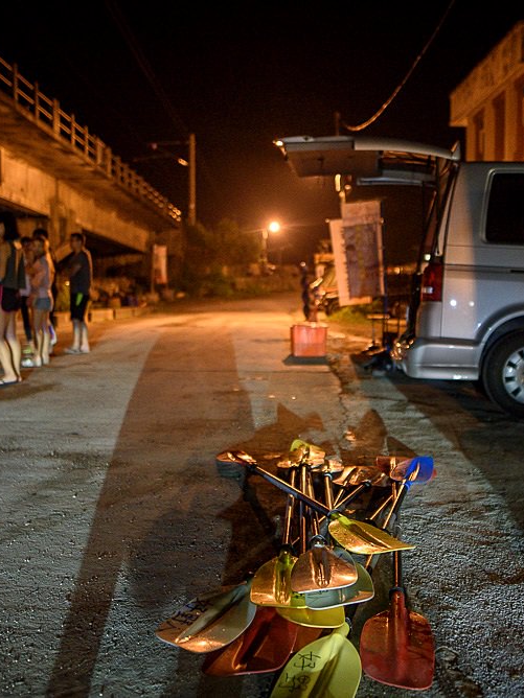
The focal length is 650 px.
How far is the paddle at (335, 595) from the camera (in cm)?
250.4
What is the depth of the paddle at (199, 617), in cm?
240.4
